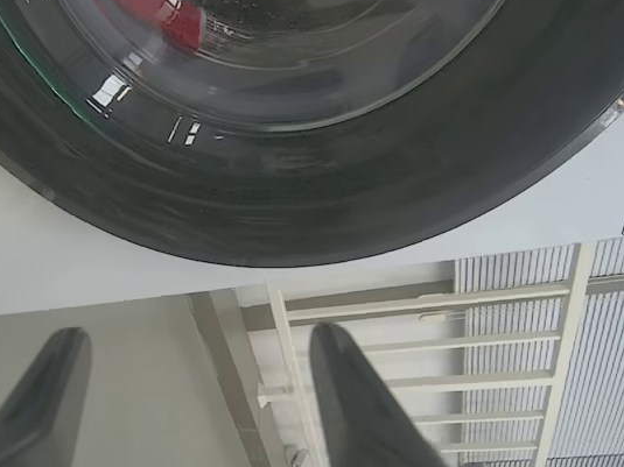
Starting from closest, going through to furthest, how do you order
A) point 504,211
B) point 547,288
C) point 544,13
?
point 544,13
point 504,211
point 547,288

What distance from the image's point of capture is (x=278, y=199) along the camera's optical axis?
1.318 feet

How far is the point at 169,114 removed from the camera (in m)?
0.384

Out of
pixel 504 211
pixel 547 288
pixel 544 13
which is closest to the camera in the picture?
pixel 544 13

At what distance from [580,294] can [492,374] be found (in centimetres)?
37.6

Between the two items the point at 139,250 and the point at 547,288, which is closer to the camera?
the point at 139,250

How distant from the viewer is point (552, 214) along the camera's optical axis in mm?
468

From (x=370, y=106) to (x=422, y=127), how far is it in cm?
3.6

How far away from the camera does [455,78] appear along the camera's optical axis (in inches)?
14.56

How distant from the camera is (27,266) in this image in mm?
478

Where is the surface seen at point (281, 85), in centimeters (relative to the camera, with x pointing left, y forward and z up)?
(2.1, 40.5, 10.4)

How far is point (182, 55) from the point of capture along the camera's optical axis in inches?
16.08

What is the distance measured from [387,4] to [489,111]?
98mm

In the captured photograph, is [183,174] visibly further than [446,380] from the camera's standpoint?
No

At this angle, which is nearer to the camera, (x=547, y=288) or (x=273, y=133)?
(x=273, y=133)

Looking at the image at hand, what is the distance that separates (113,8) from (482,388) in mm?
1738

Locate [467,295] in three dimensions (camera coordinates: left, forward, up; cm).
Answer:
(-41.6, 165.1, -17.3)

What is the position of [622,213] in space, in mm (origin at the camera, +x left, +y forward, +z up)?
(-228, 469, 14)

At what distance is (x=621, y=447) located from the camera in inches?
88.10

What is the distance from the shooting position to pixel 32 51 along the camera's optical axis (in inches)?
13.12

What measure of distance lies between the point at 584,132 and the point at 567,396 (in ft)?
6.239

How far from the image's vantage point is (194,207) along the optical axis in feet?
1.308

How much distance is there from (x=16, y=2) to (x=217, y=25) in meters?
0.149
